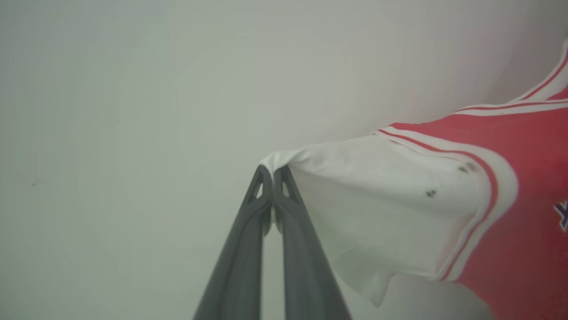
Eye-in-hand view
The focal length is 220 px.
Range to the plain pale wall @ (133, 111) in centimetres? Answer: 28.7
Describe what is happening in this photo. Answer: A dark grey gripper is pinching the end of a white piece of fabric that belongs to a red and white garment. The garment stretches off to the right side of the view. The background is a plain, pale grey surface.
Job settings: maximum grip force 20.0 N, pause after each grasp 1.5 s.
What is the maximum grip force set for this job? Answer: The maximum grip force is set to 20.0 N.
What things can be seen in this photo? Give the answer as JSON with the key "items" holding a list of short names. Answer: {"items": ["dark grey gripper", "red and white garment", "pale grey background surface"]}
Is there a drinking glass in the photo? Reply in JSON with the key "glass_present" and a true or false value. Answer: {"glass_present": false}
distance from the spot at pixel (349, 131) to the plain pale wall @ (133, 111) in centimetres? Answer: 28.3
